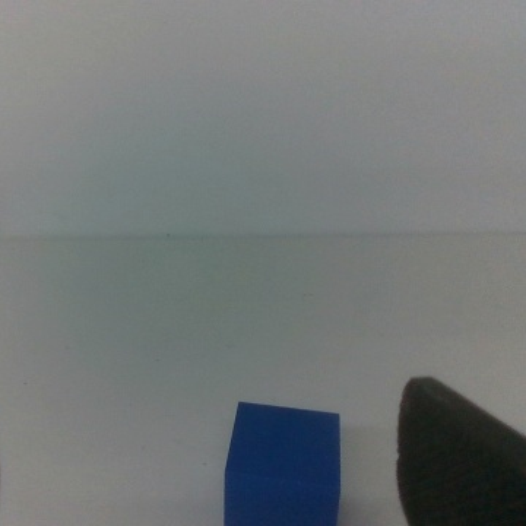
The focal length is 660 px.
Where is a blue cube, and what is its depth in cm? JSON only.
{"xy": [284, 455], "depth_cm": 29.8}
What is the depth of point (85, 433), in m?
0.393
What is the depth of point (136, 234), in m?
0.642
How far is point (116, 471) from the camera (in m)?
0.366
